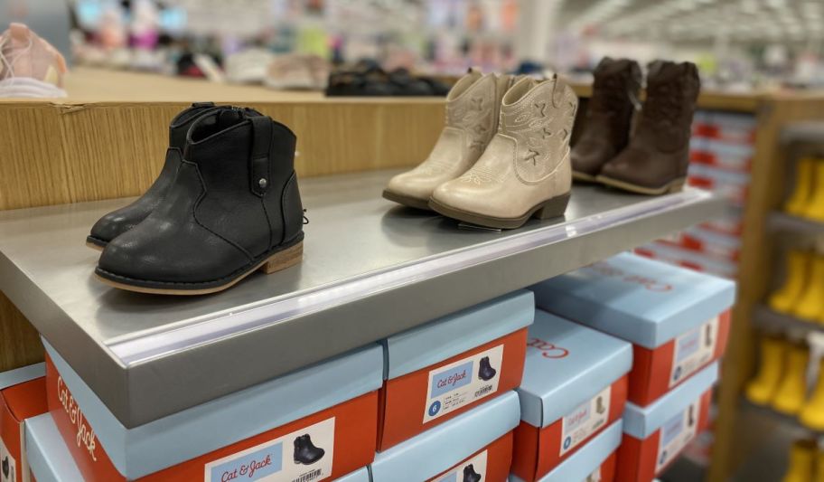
distance camera to the stack of shoe boxes at pixel column 439, row 394 (inches) = 31.0
camera range to the pair of white boots at pixel column 497, row 154 (inches) = 32.9
the black shoe on background shelf at pixel column 216, row 212 observed depth (inches) = 25.8
